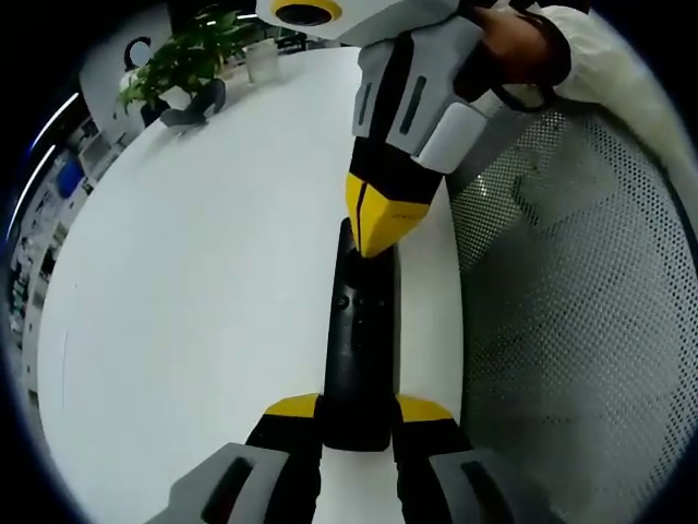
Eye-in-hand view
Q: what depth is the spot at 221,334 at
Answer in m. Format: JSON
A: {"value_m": 0.143}
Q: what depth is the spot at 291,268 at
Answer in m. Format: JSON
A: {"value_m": 0.166}
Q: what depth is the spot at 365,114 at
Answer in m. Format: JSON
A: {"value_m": 0.104}
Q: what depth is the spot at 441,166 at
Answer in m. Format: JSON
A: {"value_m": 0.081}
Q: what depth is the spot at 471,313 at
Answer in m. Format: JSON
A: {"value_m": 0.154}
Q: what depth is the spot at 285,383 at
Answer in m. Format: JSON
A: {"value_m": 0.130}
